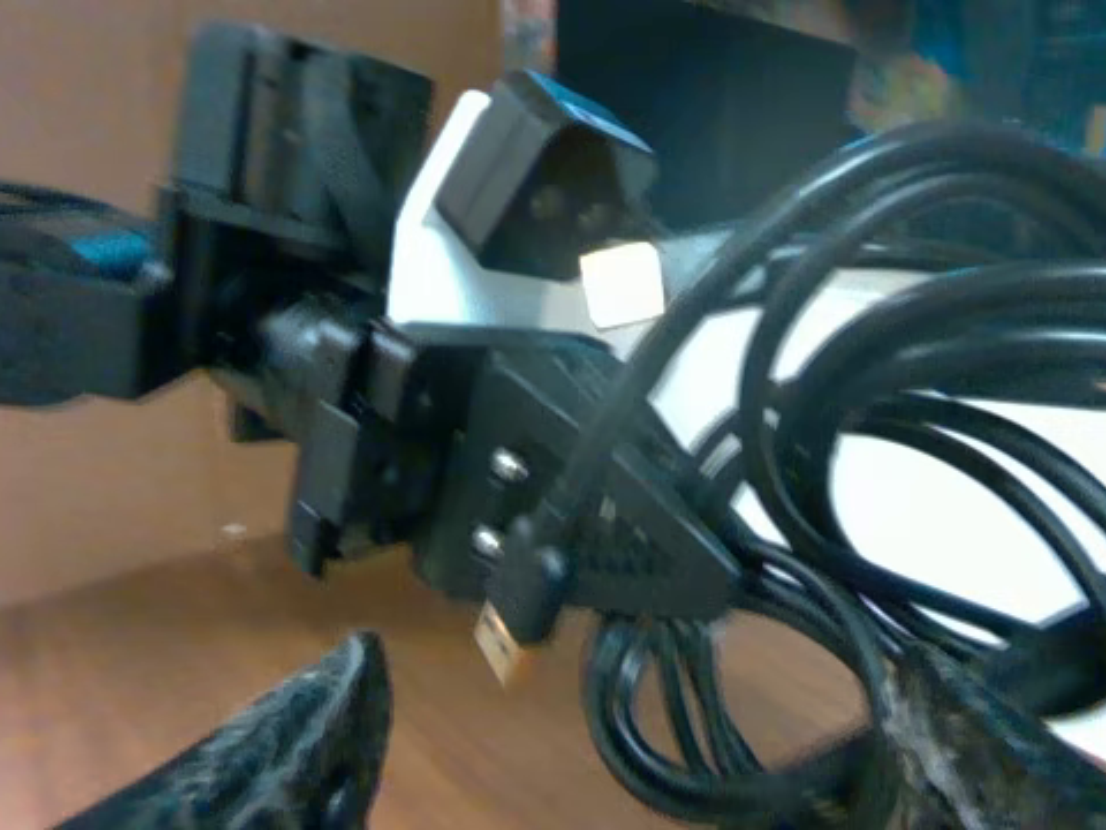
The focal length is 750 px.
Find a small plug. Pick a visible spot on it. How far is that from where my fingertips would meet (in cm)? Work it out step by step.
Where the fingertips would meet: pixel (644, 687), depth ≈ 9.5 cm
Small plug: pixel (517, 621), depth ≈ 16.8 cm
Forward = object depth - fingertip depth = 16.8 - 9.5 = 7.3 cm
Right of the fingertips ≈ -2.9 cm
Down from the fingertips ≈ 1.2 cm
Total distance = sqrt(forward^2 + right^2 + down^2) = sqrt(7.3^2 + (-2.9)^2 + 1.2^2) = 7.9 cm
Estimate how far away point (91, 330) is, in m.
0.219
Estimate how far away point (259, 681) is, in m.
0.712
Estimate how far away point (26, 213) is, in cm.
23.7
